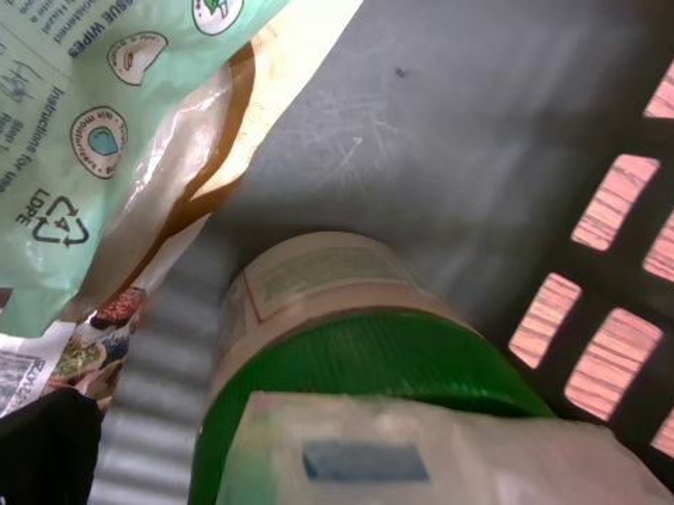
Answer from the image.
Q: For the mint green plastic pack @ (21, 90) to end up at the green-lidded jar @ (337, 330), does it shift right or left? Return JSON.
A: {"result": "right"}
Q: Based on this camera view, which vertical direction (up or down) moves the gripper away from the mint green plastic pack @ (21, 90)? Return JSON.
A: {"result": "down"}
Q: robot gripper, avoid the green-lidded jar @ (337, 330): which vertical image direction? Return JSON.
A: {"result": "down"}
